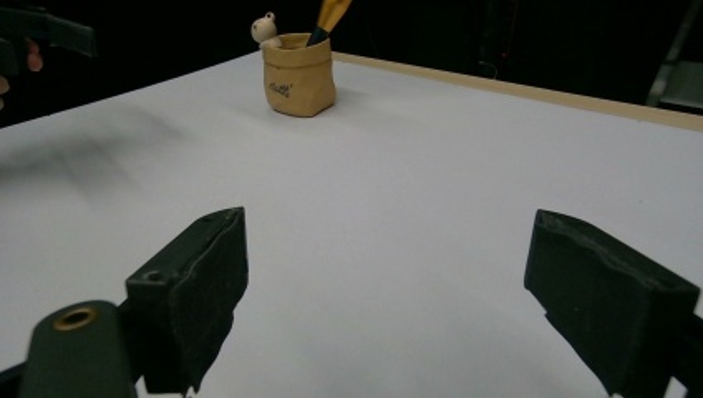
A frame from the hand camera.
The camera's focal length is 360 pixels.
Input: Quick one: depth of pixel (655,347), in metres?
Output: 0.063
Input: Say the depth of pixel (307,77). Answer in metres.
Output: 0.392
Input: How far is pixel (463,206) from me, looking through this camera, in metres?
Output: 0.264
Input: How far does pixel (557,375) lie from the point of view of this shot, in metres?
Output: 0.161
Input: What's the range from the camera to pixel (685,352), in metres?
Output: 0.061
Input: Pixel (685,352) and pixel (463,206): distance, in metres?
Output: 0.206
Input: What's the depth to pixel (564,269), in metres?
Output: 0.081
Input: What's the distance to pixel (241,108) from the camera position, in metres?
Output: 0.458
